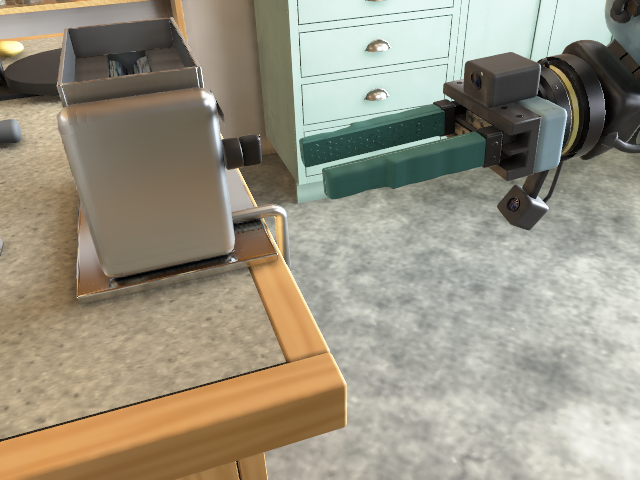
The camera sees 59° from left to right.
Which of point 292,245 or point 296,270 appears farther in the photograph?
point 292,245

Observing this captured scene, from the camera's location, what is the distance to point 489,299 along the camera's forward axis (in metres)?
1.79

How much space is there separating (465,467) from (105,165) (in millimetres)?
1195

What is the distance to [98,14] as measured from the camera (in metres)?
2.17

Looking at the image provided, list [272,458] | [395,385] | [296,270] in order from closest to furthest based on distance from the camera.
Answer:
[272,458], [395,385], [296,270]

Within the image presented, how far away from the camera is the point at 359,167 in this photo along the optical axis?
1.061 ft

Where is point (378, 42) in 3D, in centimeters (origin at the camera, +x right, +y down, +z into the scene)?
(20.8, -70.4, 202.4)

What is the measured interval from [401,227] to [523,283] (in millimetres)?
501

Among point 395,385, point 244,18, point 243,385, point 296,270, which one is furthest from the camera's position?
point 244,18

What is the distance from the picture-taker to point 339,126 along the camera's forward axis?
7.108 ft

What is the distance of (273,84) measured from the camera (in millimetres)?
2296

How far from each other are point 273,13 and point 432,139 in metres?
0.80

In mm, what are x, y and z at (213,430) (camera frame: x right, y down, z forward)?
(-61, 109, 324)

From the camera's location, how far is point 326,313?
175.8 centimetres

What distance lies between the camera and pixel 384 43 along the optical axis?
6.660 ft

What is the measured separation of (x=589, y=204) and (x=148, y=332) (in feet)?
7.27

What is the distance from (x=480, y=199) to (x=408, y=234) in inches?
15.89

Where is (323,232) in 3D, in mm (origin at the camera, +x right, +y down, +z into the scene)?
(13, -28, 2137)

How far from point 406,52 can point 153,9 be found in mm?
1003

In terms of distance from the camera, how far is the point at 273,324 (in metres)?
0.39

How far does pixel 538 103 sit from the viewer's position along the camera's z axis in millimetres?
345

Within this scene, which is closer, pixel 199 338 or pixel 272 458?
pixel 199 338

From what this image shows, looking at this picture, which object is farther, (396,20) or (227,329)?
(396,20)
